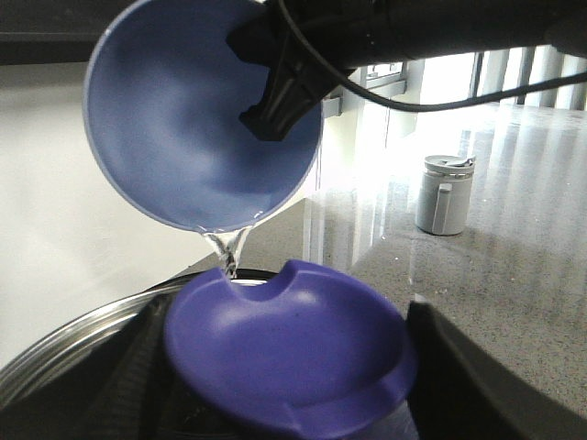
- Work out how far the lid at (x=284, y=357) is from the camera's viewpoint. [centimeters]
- About 11cm.
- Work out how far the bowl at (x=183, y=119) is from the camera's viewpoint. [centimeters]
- About 31cm.
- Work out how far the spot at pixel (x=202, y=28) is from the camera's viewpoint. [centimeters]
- About 28cm.
